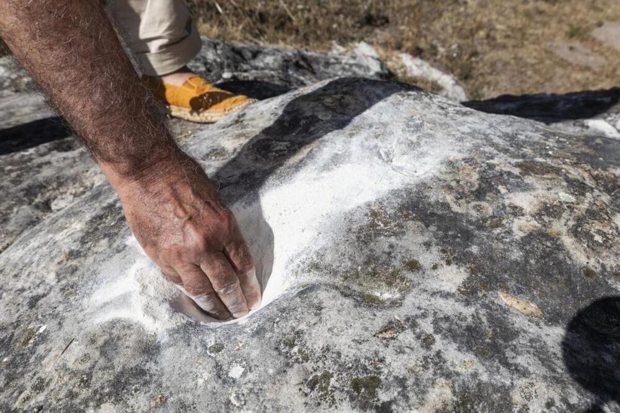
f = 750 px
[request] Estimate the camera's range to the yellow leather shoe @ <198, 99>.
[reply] Approximately 166.7 cm.
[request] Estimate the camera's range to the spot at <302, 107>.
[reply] Approximately 144.1 cm.
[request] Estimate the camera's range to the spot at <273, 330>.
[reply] Approximately 102.8 cm.
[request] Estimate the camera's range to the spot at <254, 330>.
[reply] Approximately 103.7 cm.
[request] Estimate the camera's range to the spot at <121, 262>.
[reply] Approximately 116.0 cm.
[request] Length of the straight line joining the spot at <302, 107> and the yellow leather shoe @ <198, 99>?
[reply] Approximately 33.0 cm.
